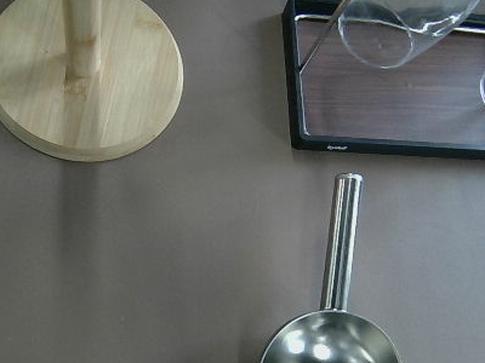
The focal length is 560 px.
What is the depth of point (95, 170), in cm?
40.9
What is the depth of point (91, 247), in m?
0.394
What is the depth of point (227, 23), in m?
0.461
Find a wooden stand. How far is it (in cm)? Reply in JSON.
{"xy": [83, 70], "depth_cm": 40.5}
